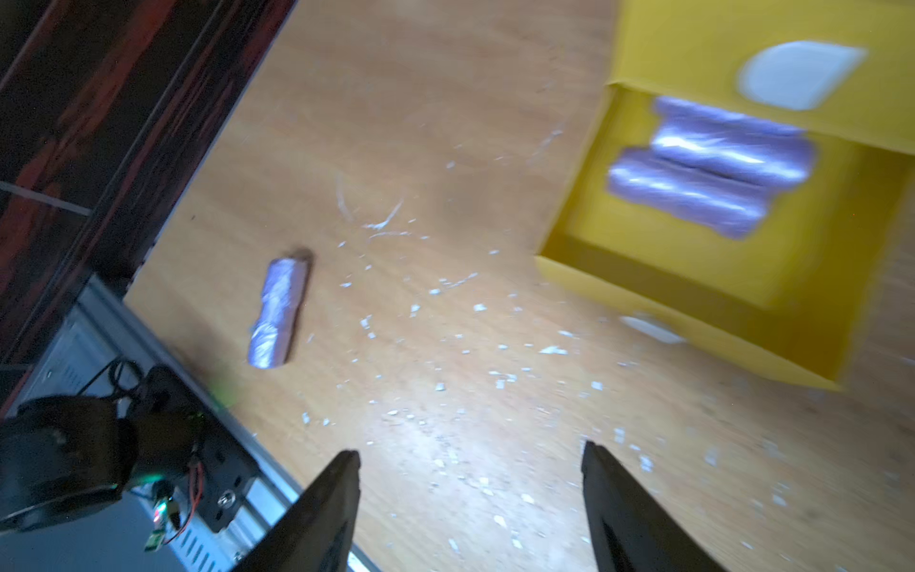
Measured from the camera, what are the coordinates of the lilac roll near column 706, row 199 along x right, y down, z forward? Please use cm.
Answer: 18.1, -5.8, 23.8
